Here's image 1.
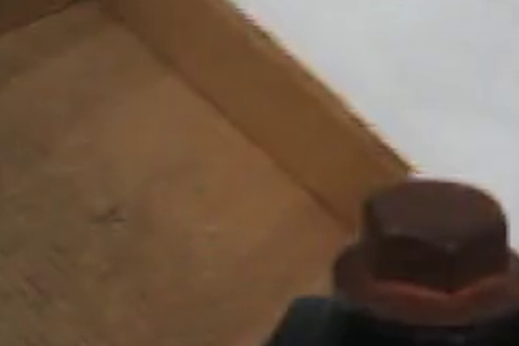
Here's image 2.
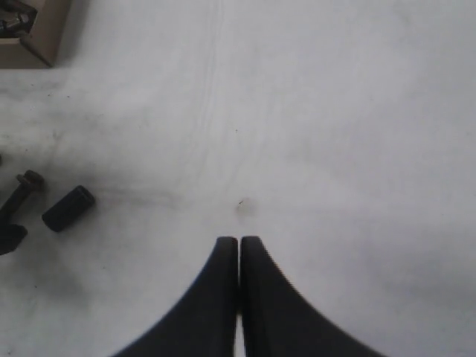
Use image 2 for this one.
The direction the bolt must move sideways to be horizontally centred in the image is right.
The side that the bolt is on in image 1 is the right.
